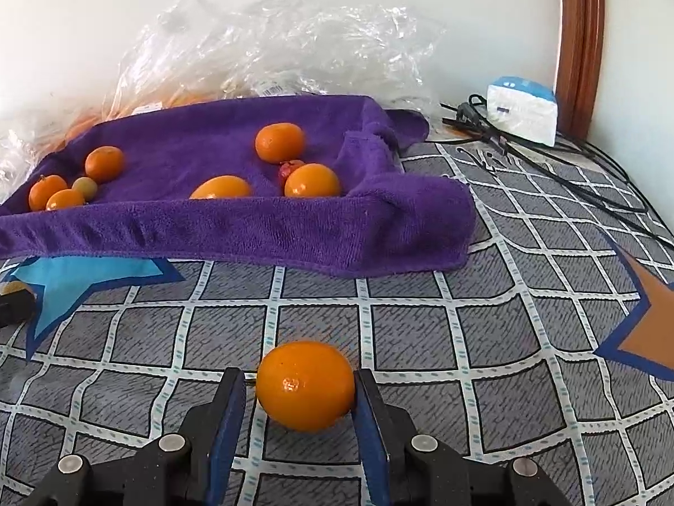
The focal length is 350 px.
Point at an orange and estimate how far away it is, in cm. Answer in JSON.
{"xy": [305, 379], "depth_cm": 10.3}
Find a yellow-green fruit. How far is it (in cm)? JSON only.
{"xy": [84, 185], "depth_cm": 25.2}
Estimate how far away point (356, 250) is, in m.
0.17
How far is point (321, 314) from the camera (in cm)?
15.9
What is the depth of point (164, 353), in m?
0.15
